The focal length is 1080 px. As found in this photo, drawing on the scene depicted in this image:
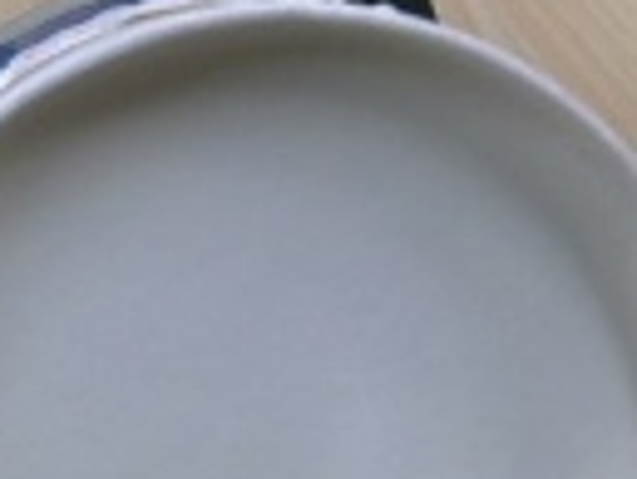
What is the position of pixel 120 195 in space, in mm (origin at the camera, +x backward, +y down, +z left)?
(-73, -3, 14)

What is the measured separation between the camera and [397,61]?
0.074 m

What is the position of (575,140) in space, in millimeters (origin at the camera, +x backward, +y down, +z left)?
(-78, -7, -17)

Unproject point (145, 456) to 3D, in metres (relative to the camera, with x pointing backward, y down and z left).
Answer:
(-0.075, 0.016, 0.012)

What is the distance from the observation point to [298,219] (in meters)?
0.076

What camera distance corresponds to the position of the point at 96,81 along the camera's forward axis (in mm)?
70

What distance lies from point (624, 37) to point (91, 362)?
0.907 feet

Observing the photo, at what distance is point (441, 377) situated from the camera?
80mm

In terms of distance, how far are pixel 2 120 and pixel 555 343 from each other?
0.140ft

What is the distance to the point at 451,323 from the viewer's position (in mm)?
80

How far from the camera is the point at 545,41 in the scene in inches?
12.72

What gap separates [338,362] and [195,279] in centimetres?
1.2

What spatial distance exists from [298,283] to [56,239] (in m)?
0.017

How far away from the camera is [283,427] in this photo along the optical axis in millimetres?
78

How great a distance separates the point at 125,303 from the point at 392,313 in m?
0.019

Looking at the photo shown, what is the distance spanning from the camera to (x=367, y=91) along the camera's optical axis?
7.5 cm

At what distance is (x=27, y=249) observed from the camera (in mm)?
72
